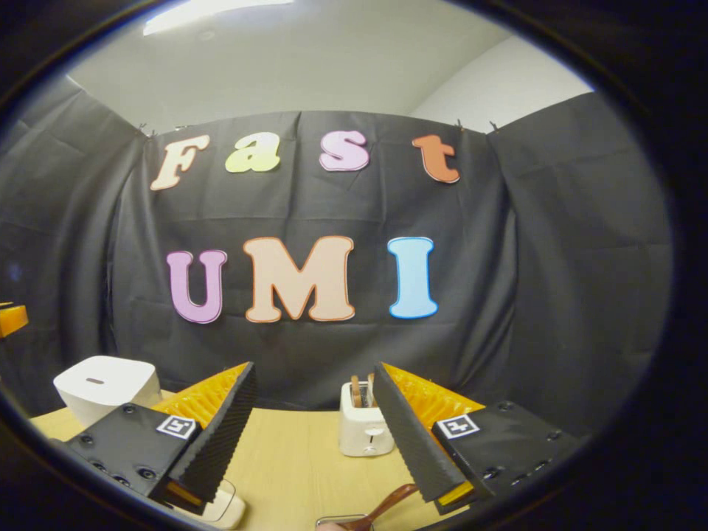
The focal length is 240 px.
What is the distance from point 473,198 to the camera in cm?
84.7

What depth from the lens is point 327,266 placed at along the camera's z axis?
77.3cm

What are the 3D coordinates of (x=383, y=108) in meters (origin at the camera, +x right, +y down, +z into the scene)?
(0.396, -1.900, 2.002)

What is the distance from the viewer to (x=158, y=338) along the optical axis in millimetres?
662

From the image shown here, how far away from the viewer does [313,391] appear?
716 millimetres

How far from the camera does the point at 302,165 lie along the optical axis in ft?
2.70

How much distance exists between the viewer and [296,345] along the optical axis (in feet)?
2.41

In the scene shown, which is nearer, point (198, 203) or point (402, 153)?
point (198, 203)

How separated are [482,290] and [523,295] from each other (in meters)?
0.19

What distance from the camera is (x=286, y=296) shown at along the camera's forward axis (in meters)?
0.75

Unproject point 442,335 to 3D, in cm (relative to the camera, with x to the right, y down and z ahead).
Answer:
(31.2, 27.1, 74.8)

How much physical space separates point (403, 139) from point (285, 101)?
149.9 centimetres

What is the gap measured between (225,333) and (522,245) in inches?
46.63

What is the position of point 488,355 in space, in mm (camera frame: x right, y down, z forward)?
(532, 381, 741)

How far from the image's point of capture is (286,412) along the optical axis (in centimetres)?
58.3

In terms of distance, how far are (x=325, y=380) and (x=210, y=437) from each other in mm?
776

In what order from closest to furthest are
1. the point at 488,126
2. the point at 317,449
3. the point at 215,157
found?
the point at 317,449, the point at 215,157, the point at 488,126

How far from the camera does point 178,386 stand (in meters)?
0.64

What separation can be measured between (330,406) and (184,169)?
126.7cm

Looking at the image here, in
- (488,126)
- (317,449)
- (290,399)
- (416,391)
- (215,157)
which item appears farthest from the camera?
(488,126)

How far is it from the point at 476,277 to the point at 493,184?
486mm

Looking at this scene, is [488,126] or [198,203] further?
[488,126]
